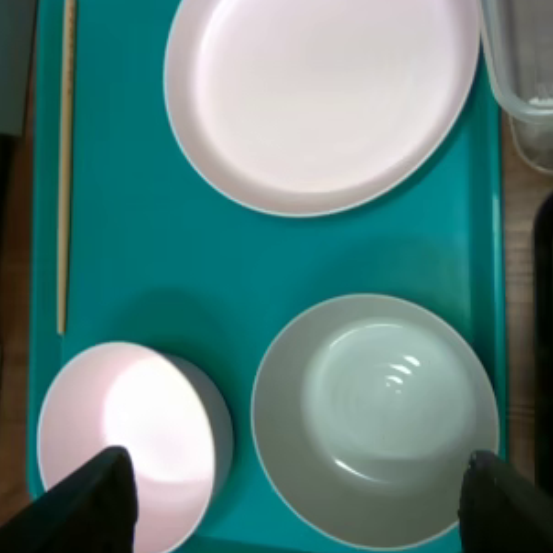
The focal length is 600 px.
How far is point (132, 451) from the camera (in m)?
0.374
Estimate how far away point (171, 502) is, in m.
0.353
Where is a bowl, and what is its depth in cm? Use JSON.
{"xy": [130, 400], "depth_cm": 37.0}
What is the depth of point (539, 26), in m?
0.307
